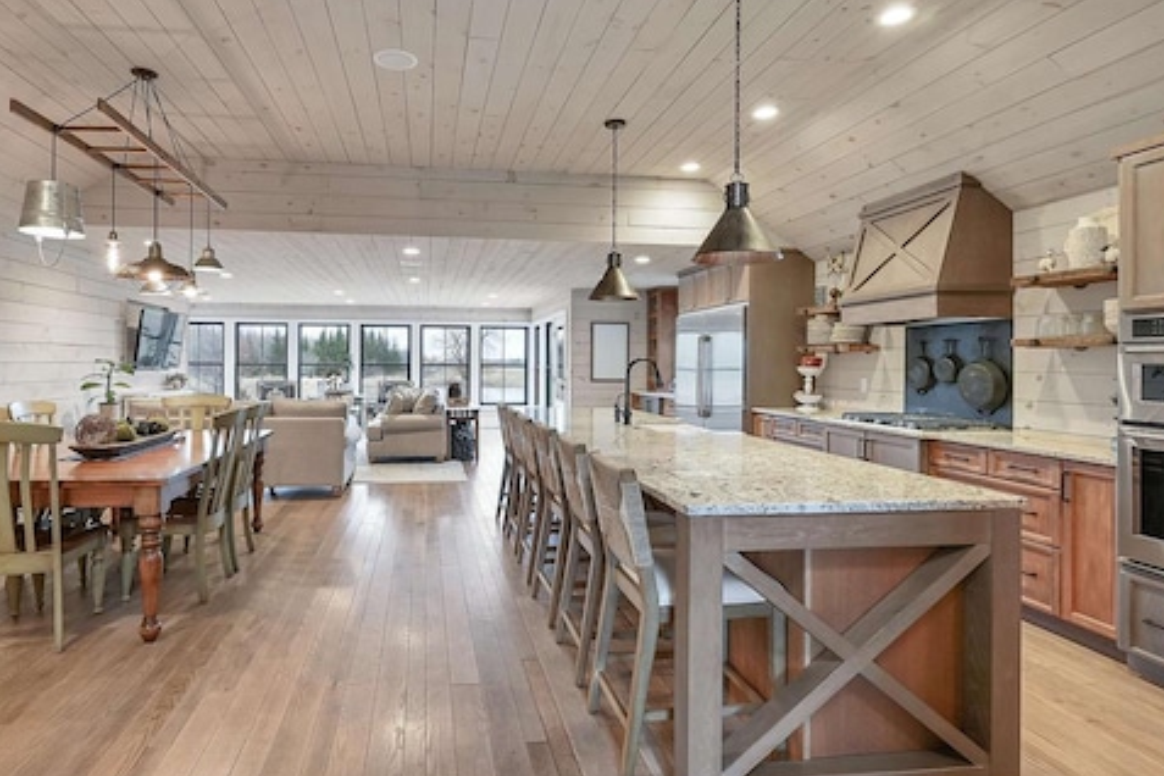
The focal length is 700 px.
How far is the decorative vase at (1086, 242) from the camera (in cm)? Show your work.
Edge pixels: (1086, 216), (1086, 268)
Physical span ≈ 25.4 cm
Span in the image = 268 - 216 = 52 px
Depth = focal length × physical span / span in the image = 700 × 25.4 / 52 = 341.9 cm
